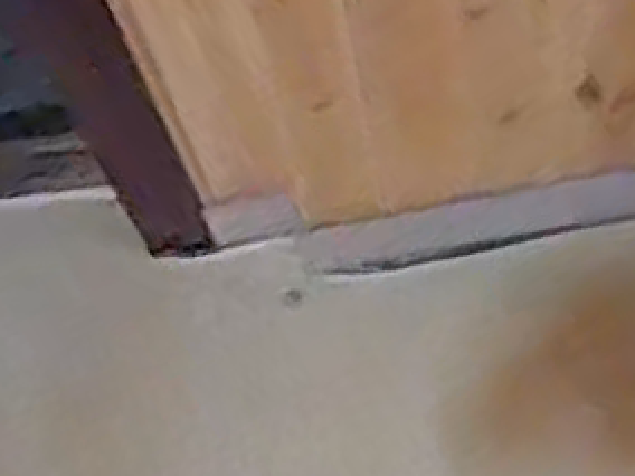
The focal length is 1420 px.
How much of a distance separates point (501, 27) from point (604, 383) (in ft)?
1.372

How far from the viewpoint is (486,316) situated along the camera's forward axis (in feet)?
4.734

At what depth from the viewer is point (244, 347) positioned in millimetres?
1437

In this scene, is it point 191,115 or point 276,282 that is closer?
point 191,115

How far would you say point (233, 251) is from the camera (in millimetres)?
1459

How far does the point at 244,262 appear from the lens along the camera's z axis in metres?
1.453

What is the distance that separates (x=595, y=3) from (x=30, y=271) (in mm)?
676

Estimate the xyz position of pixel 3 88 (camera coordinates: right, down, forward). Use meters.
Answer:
(-0.386, -0.185, 1.806)

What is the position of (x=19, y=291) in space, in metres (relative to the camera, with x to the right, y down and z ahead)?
(-0.305, 0.056, 1.493)

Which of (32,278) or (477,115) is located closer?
(477,115)

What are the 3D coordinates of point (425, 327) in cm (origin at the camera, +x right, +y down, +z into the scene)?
(11.0, 9.1, 143.4)

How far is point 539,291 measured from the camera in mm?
1453

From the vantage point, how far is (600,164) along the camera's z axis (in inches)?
53.94

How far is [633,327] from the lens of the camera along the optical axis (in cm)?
142.7

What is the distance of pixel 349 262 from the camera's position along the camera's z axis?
144.8cm

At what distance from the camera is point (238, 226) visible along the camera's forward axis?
1.459 metres

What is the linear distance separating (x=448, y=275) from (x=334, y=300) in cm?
12.5

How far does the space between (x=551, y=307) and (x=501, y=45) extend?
356mm

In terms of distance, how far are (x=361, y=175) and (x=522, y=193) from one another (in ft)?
0.661

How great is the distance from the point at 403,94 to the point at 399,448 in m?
0.358
